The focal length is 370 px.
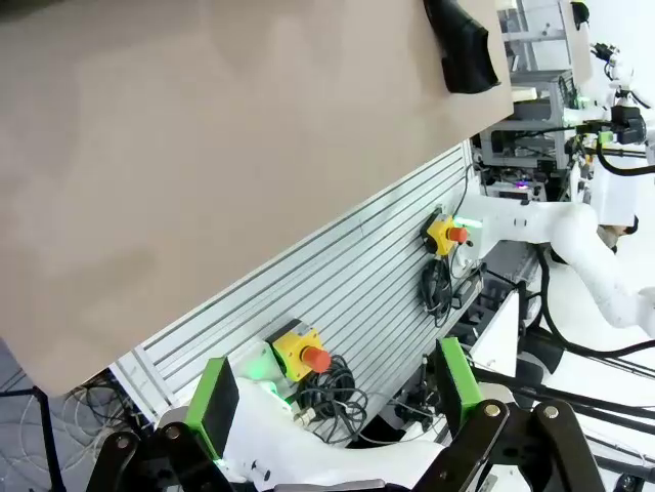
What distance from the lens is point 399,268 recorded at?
34.43 inches

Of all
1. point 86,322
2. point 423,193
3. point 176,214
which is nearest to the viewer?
point 86,322

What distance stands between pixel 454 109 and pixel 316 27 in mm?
383

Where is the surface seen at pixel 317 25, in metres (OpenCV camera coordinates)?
(-0.015, -0.298, 0.427)

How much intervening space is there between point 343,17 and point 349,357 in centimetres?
66.1

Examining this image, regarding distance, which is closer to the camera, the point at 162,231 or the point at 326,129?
the point at 162,231

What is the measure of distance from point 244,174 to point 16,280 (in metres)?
0.26

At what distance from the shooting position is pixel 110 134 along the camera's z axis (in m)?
0.29

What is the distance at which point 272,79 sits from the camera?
0.40 m

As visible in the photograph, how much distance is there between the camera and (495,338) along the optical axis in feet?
3.75

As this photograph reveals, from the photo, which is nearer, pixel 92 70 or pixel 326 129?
pixel 92 70

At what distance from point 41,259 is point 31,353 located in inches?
3.55

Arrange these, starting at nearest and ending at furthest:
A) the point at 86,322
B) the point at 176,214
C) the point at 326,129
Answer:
1. the point at 86,322
2. the point at 176,214
3. the point at 326,129

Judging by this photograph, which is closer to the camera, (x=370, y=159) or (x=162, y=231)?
(x=162, y=231)

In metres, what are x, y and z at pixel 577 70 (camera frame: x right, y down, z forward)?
(1.632, -1.194, 1.846)

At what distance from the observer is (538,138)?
2417 mm

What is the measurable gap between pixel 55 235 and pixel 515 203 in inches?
38.16

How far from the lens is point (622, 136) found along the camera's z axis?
596 millimetres

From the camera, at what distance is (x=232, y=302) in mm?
576

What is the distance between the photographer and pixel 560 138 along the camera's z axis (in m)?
2.04

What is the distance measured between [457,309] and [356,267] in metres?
0.47

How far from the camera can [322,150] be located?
473 mm

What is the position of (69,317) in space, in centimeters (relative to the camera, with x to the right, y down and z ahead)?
(-24.4, 6.1, 28.5)
